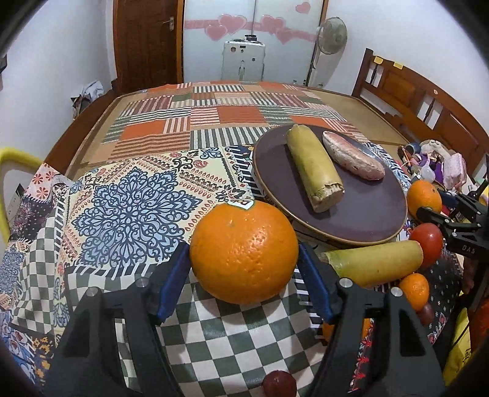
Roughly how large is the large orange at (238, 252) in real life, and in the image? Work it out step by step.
Real span ≈ 6.1 cm
Opposite edges: (189, 252), (298, 252)
Apparent span = 298 - 189 = 109 px
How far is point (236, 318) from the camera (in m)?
0.109
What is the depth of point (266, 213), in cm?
10.3
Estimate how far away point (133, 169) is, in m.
0.202
